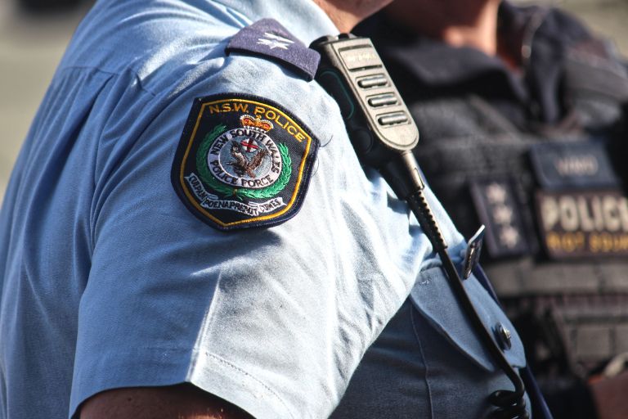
What width must the gripper clear to close on the embroidered badge?
The embroidered badge: about 8.3 centimetres.
If I'm looking through this camera, how far away is the embroidered badge?
76.7 centimetres, roughly.
